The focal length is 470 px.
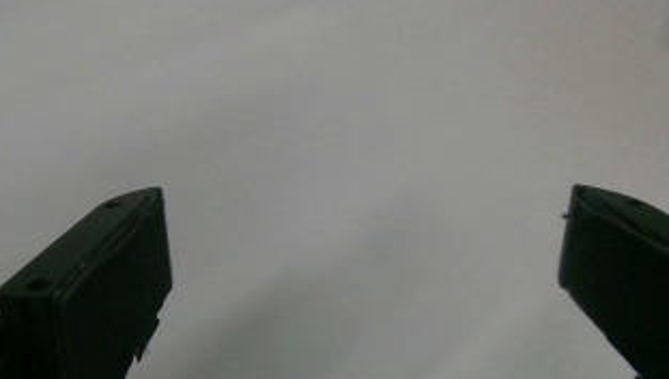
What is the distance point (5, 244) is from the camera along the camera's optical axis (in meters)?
0.139

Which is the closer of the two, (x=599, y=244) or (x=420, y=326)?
(x=599, y=244)

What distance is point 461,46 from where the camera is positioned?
8.74 inches

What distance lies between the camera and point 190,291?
139mm

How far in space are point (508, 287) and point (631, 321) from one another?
76 mm

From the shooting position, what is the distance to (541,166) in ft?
0.607

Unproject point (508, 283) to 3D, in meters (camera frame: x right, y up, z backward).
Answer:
(0.057, -0.030, -0.155)

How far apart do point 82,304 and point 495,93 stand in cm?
18.6

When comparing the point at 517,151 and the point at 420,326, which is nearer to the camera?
the point at 420,326

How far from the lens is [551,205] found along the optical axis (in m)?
0.175

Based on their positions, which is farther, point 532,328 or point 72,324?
point 532,328

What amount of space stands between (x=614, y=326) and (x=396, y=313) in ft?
0.228

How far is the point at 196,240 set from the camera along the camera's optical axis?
148mm

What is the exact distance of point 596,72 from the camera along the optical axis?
0.224 m

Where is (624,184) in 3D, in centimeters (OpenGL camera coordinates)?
(11.4, 0.2, -18.6)

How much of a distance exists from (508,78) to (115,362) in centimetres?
19.6

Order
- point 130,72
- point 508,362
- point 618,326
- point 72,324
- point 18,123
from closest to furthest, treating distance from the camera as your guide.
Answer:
point 72,324 → point 618,326 → point 508,362 → point 18,123 → point 130,72

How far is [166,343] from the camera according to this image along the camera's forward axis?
0.129 meters

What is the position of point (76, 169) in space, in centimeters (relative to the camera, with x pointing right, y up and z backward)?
(-8.9, 0.7, -15.7)

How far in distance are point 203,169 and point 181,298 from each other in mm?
48

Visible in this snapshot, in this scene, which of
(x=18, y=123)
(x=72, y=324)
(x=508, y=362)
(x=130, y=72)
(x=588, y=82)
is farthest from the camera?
(x=588, y=82)

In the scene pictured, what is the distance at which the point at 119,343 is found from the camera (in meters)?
0.074
